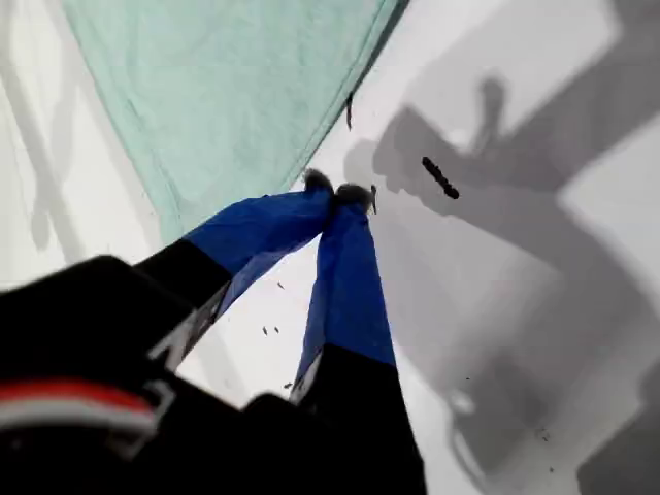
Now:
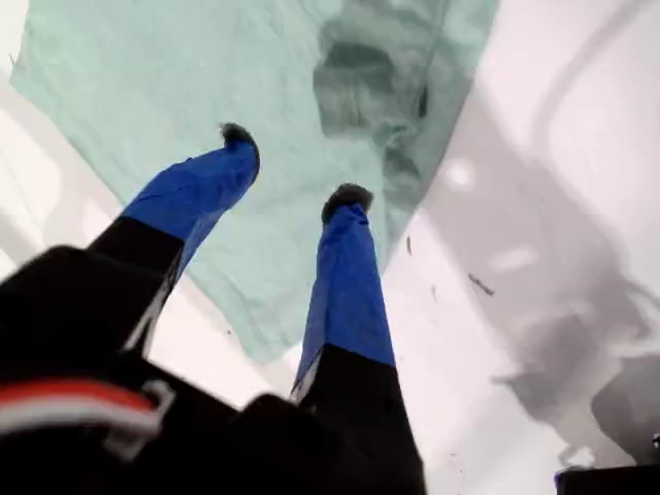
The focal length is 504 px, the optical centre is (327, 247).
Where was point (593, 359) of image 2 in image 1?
[563, 385]
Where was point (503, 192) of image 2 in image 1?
[434, 55]
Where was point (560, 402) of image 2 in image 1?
[506, 455]
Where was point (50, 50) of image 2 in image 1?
out of view
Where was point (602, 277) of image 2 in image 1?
[585, 222]
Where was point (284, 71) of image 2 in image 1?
out of view
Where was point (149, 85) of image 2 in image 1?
out of view
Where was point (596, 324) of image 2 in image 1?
[571, 316]
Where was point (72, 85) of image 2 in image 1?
out of view
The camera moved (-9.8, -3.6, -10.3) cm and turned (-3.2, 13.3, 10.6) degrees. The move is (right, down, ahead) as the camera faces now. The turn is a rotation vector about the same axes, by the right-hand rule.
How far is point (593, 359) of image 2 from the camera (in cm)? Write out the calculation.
In image 1: (563, 385)
Lens distortion: small
Without the rotation = (563, 385) rotated by (3.2, -13.3, -10.6) degrees = (447, 314)
Disparity in x = 447 - 593 = -146 px
Pixels from centre = 447 - 327 = 120 px
Depth = (focal length · move right - pixels from centre · move ahead) / disparity = (504 · (-9.8) - 120 · (-10.3)) / (-146) = (-4939.2 - (-1236)) / (-146) = -3703.2 / (-146) = 25.4 cm
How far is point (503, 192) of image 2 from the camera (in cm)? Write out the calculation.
In image 1: (434, 55)
Lens distortion: small
Without the rotation = (434, 55) rotated by (3.2, -13.3, -10.6) degrees = (277, 19)
Disparity in x = 277 - 503 = -226 px
Pixels from centre = 277 - 327 = -50 px
Depth = (focal length · move right - pixels from centre · move ahead) / disparity = (504 · (-9.8) - (-50) · (-10.3)) / (-226) = (-4939.2 - 515) / (-226) = -5454.2 / (-226) = 24.1 cm
